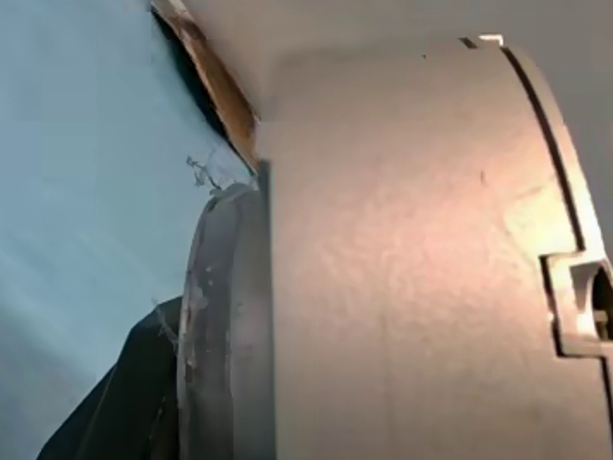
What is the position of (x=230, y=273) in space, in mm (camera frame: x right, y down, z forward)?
(-8, 5, 73)

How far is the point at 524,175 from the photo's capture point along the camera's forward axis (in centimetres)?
6.7

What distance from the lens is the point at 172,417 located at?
0.07 metres

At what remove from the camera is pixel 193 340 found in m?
0.07

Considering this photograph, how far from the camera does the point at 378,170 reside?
0.222ft

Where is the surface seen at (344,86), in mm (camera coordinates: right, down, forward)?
(4, -16, 76)

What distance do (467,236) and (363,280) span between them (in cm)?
1.1

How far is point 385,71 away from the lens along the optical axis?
0.08 meters

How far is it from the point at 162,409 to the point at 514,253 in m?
0.04

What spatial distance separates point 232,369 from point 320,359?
0.43 inches

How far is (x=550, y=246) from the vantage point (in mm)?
64

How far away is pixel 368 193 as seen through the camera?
0.07 m

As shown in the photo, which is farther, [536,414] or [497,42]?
[497,42]

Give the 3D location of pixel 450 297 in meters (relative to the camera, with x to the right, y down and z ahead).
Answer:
(0.013, 0.006, 0.062)

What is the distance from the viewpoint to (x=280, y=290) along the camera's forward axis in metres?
0.06

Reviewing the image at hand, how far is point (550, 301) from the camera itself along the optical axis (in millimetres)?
62

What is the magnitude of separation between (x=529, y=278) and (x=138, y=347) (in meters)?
0.04
